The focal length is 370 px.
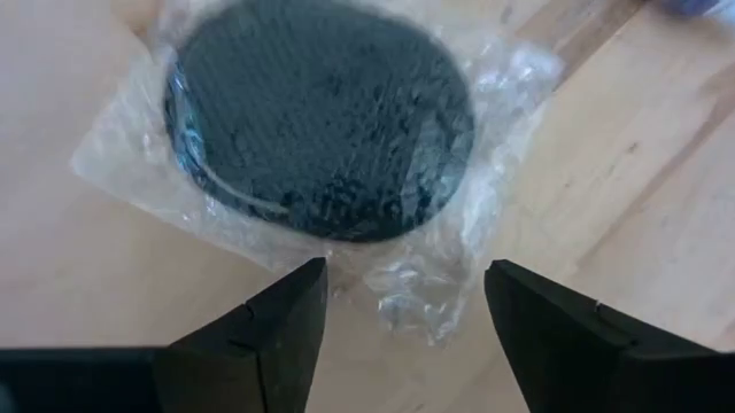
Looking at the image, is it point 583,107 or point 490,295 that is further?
point 583,107

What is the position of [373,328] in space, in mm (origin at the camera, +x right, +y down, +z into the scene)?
(1, 37, 114)

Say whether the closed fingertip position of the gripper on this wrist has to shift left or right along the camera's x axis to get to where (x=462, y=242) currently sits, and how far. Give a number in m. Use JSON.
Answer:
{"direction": "right", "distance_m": 0.019}

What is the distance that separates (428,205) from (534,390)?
58 mm

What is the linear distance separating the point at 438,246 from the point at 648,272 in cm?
7.1

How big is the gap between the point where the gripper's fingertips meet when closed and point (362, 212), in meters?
0.02

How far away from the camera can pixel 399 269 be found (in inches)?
4.60

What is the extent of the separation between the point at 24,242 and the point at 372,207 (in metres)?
0.11

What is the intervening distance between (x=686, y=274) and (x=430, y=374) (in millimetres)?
92

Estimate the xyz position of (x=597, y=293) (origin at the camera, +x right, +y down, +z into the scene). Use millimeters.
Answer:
(74, 27, 120)

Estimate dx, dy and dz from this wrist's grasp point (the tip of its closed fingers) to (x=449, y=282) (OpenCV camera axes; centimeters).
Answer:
(1.5, 0.5, 0.8)

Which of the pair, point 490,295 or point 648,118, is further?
point 648,118

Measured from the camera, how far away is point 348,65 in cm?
11.7

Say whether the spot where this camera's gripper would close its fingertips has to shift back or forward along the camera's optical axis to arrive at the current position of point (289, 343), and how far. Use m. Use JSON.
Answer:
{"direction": "back", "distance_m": 0.037}

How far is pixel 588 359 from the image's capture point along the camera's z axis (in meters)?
0.06

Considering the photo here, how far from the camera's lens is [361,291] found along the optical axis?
0.12m

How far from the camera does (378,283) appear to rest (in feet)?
0.38

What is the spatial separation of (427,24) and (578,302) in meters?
0.10

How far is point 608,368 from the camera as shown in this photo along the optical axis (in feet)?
0.19

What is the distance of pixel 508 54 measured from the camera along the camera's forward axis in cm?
12.7

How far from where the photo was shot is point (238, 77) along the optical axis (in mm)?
115

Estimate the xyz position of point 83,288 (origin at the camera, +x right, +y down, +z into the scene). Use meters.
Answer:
(-0.086, 0.024, 0.111)

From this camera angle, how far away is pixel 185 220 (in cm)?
11.5

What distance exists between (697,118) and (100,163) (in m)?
0.20
